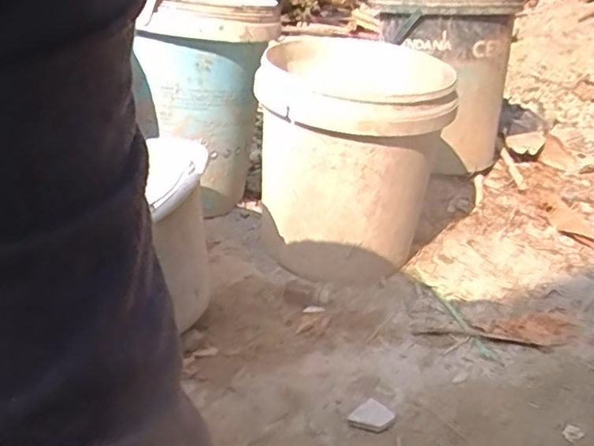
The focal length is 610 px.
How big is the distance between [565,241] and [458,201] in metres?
0.224

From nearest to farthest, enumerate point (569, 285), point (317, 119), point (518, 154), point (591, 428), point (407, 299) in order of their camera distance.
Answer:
point (591, 428) < point (317, 119) < point (407, 299) < point (569, 285) < point (518, 154)

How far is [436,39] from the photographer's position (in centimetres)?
120.5

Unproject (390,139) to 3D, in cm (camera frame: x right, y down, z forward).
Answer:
(12.6, -11.3, 81.7)

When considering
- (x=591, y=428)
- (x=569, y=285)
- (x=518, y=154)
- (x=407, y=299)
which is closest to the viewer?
(x=591, y=428)

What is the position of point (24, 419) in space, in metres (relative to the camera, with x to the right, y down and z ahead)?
(-0.065, 0.047, 0.144)

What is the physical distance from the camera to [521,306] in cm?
95.8

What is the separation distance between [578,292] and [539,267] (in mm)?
94

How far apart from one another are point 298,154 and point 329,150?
64mm

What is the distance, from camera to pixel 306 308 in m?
0.893

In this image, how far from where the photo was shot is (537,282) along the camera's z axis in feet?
3.406

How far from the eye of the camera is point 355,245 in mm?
932

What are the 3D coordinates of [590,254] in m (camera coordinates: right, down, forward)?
(0.546, 0.059, 1.129)

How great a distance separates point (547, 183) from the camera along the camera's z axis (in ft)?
4.652

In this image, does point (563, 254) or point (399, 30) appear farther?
point (399, 30)

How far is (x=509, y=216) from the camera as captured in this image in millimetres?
1237

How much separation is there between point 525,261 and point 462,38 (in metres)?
0.469

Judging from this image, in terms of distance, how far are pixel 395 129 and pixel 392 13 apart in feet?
1.795

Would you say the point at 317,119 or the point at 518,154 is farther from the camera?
the point at 518,154

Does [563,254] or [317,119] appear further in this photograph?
[563,254]

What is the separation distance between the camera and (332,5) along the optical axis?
1980 millimetres

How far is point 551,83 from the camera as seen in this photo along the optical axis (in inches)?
81.57

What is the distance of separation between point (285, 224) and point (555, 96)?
1499 millimetres
